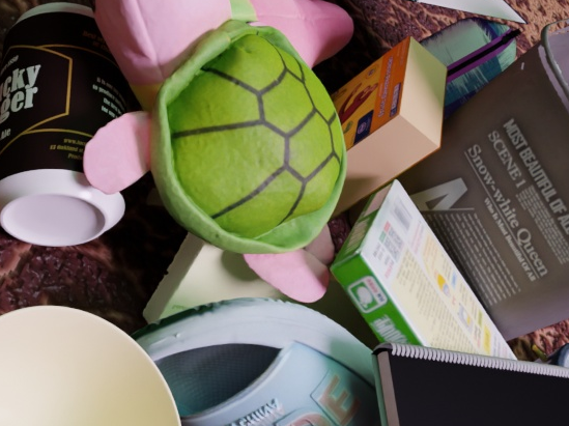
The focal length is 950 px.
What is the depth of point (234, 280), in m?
0.57
